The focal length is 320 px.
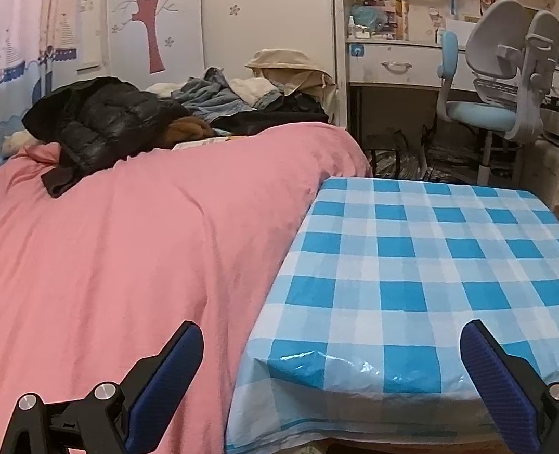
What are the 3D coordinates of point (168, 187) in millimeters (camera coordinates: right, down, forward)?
(-219, -76, 598)

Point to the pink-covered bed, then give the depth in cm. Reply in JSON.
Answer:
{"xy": [88, 260], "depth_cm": 38.6}

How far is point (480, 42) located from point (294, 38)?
0.758 metres

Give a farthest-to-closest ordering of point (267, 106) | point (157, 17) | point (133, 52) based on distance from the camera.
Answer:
point (133, 52)
point (157, 17)
point (267, 106)

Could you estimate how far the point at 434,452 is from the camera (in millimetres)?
351

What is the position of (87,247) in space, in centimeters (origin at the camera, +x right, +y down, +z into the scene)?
(-29.3, 2.8, 42.2)

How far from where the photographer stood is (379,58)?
3.917 ft

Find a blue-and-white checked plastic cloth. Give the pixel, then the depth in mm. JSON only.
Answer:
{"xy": [437, 271], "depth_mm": 390}

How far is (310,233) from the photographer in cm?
50.4

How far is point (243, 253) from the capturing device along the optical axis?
43.6 centimetres

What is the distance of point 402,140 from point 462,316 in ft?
5.231

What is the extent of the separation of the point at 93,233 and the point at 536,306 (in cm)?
64.5

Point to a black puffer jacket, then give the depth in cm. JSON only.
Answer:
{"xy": [104, 120], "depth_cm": 85.9}

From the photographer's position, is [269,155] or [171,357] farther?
[269,155]

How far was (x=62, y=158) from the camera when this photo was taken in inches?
35.13

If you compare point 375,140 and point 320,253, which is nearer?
point 320,253

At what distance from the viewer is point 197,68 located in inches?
54.09

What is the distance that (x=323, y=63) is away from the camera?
1.223 metres

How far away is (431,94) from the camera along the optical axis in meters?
1.615

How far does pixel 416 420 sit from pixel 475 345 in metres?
0.245
